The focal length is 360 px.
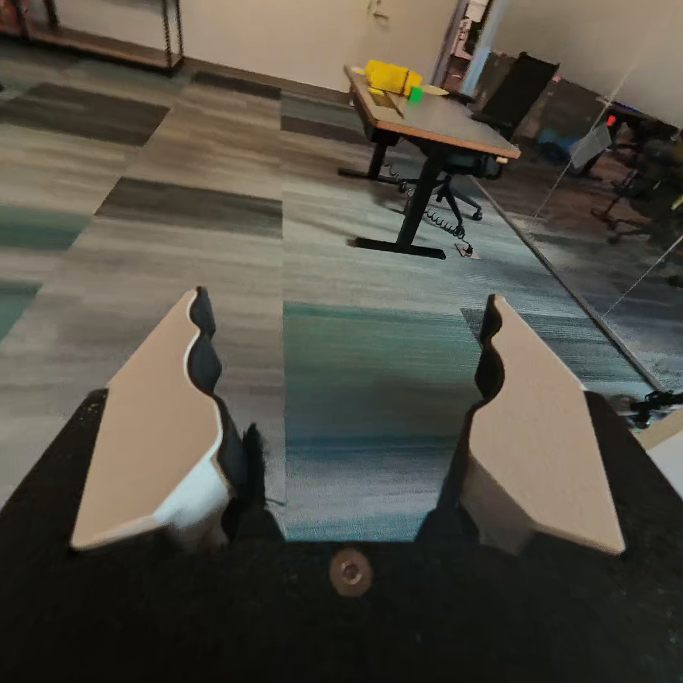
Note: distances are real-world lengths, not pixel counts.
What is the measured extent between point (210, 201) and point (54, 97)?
176.9 cm

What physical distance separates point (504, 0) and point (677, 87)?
7.235 ft

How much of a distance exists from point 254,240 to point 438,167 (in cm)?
102.1

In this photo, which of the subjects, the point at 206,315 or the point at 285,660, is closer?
the point at 285,660

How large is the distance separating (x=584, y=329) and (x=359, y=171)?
6.622ft

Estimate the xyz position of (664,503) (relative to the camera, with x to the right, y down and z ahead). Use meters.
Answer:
(0.057, 0.028, 0.063)

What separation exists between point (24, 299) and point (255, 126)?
98.61 inches

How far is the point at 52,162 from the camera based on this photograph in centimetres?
197.3

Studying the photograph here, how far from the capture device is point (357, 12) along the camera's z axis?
370.2 centimetres

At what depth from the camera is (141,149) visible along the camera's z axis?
2.315 metres

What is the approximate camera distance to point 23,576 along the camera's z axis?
55 mm

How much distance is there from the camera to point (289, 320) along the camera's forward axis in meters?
1.538

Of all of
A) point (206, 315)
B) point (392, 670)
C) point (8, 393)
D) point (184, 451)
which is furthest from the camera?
point (8, 393)

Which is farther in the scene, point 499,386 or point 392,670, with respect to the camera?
point 499,386

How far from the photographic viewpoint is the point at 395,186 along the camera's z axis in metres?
2.835

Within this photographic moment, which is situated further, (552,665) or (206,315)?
(206,315)

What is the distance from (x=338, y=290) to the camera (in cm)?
174.7

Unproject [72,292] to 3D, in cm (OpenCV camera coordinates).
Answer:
(-104.0, -19.6, 138.7)

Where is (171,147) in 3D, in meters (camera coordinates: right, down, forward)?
(-1.186, -1.367, 2.438)

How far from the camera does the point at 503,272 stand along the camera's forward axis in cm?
222.6

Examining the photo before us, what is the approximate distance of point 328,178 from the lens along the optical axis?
2.646 m

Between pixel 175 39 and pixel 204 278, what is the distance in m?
3.869

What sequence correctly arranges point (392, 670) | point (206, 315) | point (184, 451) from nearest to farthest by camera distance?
point (392, 670) < point (184, 451) < point (206, 315)
